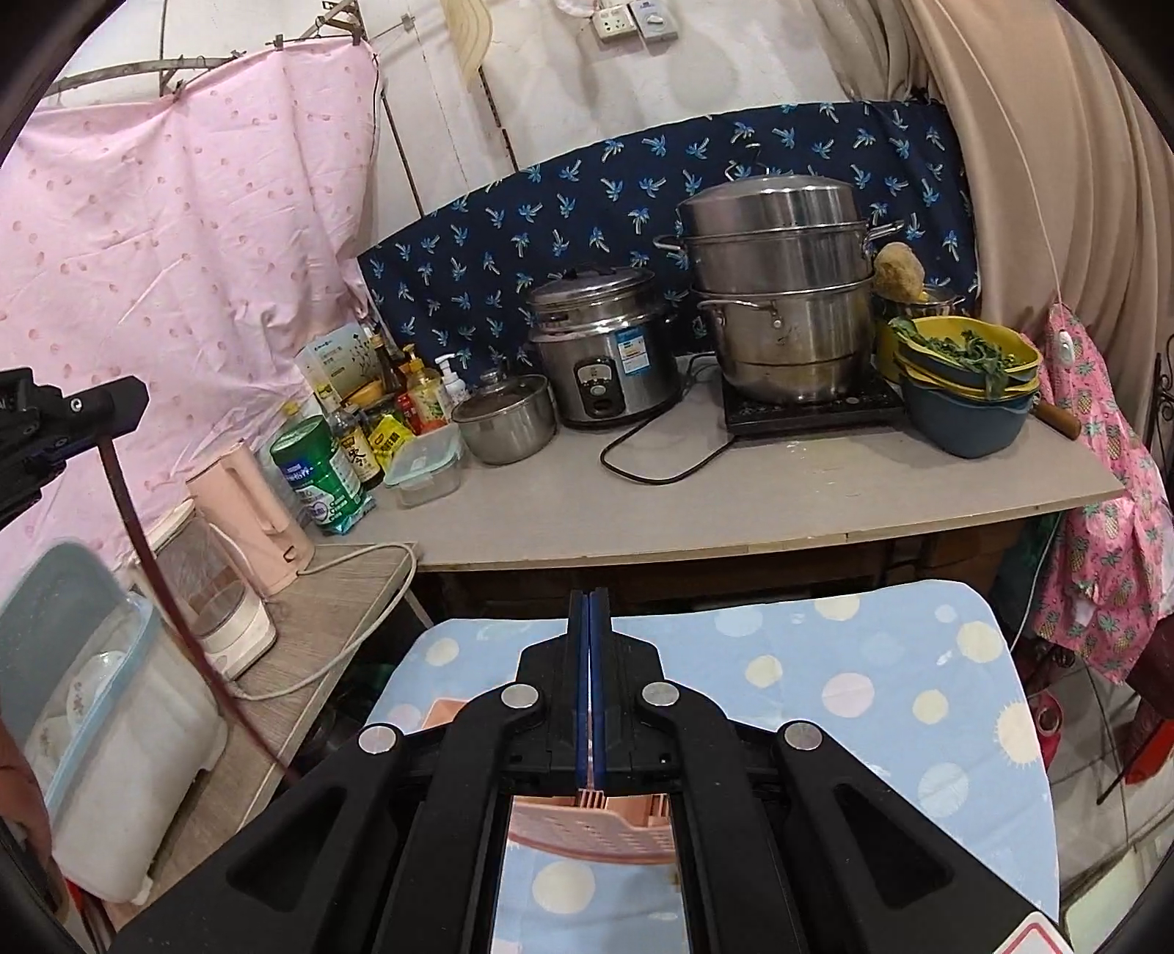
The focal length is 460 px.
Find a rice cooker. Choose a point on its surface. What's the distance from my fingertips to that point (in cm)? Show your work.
Where the fingertips would meet: pixel (593, 618), depth ≈ 12.9 cm
Rice cooker: pixel (601, 332), depth ≈ 70.0 cm
Forward = object depth - fingertip depth = 70.0 - 12.9 = 57.1 cm
Right of the fingertips ≈ 1.7 cm
Down from the fingertips ≈ -29.4 cm
Distance = √(forward² + right² + down²) = √(57.1² + 1.7² + (-29.4)²) = 64.2 cm
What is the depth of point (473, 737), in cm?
6.6
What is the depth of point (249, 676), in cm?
45.3
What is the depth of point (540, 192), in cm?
81.3
